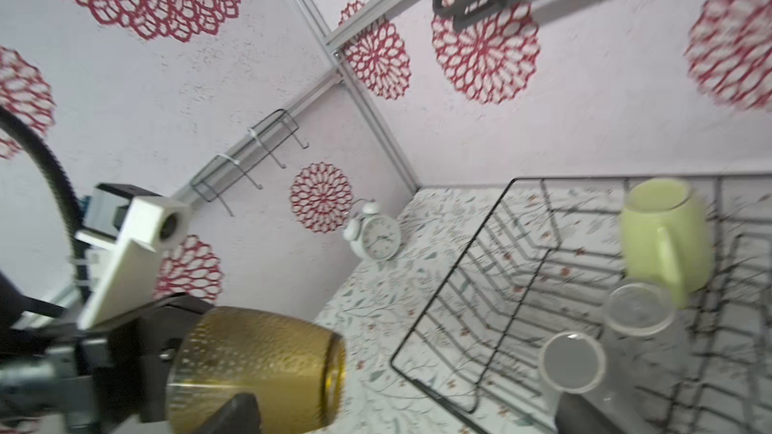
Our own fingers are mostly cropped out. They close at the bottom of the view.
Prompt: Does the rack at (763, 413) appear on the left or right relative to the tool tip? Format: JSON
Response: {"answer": "right"}

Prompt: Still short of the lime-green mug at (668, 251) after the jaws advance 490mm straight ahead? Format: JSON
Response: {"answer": false}

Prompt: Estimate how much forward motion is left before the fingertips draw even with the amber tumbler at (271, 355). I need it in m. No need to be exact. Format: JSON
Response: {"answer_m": 0.06}

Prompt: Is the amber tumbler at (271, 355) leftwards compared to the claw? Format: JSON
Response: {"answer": true}

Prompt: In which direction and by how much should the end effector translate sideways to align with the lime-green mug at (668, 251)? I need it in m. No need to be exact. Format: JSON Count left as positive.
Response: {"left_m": -0.25}

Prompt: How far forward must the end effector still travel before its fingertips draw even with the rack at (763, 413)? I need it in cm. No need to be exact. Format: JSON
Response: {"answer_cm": 13}

